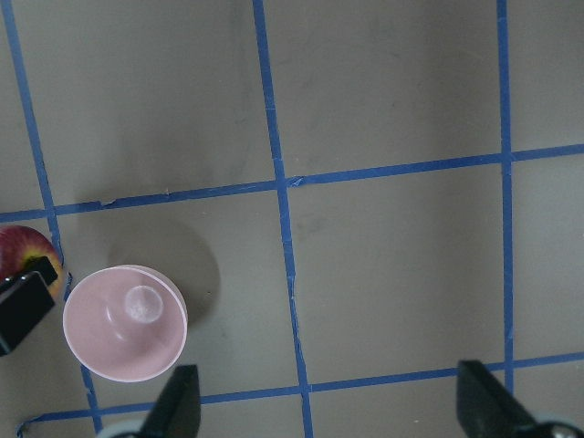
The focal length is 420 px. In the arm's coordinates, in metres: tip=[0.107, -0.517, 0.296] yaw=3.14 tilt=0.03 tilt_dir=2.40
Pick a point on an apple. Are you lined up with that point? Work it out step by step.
Apple: pixel (23, 244)
Spot straight below the gripper: (302, 241)
Offset right in the image ≈ -0.239 m
Offset up in the image ≈ 0.020 m
Image right, in the arm's axes = (cos(yaw), sin(yaw)) = (cos(3.14), sin(3.14)) = (-1.000, 0.002)
Image up, in the arm's axes = (-sin(yaw), cos(yaw)) = (-0.002, -1.000)
Move = offset right × image right + offset up × image up = -0.239 × (-1.000, 0.002) + 0.020 × (-0.002, -1.000) = (0.239, -0.020) m
Goal = tip + move = (0.107, -0.517) + (0.239, -0.020) = (0.346, -0.537) m
Length of the move = √(0.239² + (-0.020)²) = 0.240 m
Lined up (within 0.02 m)? 0.240 ≥ 0.02, so no
